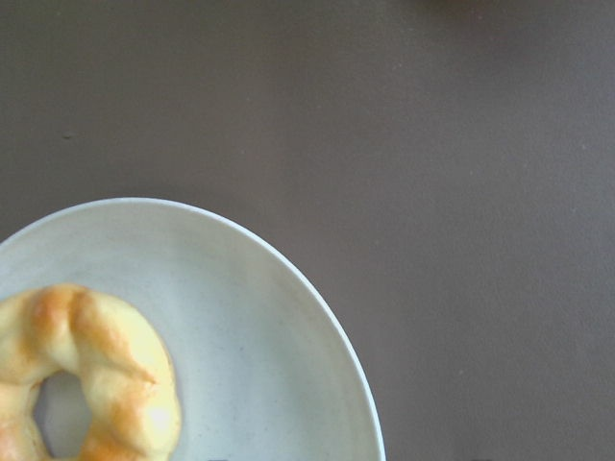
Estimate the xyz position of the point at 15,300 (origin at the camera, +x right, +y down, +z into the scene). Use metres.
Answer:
(-0.120, 0.029, 0.182)

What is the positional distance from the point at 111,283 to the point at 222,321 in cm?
5.2

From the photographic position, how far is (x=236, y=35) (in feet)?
0.664

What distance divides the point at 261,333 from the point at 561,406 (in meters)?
0.114

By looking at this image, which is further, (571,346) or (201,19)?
(201,19)

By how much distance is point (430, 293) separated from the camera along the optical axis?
17.1 cm

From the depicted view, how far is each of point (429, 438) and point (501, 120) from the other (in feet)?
0.408

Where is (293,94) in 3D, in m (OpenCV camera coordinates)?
(-0.007, -0.058, 0.193)

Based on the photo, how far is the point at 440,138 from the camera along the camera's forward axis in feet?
0.581

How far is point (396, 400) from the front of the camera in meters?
0.169

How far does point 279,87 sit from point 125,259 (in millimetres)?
100

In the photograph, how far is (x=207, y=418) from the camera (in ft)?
0.599

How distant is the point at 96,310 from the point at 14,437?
6.7cm

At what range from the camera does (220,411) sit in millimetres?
182

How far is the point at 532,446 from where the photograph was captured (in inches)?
6.22

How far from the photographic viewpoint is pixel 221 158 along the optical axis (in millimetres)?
197

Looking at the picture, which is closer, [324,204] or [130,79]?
[324,204]

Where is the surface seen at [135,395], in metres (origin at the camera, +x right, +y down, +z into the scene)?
(-0.063, 0.061, 0.163)

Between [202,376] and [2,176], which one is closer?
[202,376]

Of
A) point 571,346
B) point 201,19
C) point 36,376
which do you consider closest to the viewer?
point 571,346

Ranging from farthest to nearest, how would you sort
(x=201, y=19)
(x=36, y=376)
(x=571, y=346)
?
(x=201, y=19)
(x=36, y=376)
(x=571, y=346)

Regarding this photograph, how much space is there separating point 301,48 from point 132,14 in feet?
0.294

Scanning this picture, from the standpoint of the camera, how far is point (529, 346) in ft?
0.529
